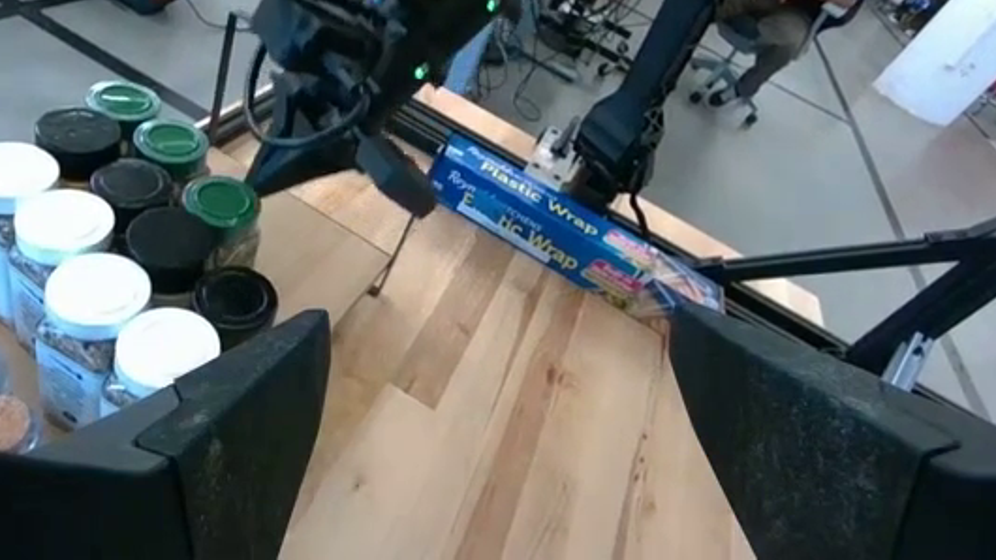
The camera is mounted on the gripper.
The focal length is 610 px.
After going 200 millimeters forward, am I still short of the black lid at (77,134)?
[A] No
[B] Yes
[B] Yes
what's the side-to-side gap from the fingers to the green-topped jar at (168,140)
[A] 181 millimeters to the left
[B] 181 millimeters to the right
[A] 181 millimeters to the left
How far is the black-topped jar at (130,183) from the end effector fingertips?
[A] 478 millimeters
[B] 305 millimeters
[B] 305 millimeters
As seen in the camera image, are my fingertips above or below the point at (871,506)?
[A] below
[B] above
[B] above
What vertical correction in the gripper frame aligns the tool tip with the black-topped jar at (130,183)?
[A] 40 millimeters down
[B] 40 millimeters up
[A] 40 millimeters down
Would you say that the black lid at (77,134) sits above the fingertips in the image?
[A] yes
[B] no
[A] yes
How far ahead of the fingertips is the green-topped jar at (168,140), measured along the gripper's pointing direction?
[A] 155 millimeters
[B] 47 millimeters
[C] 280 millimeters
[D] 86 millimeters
[C] 280 millimeters
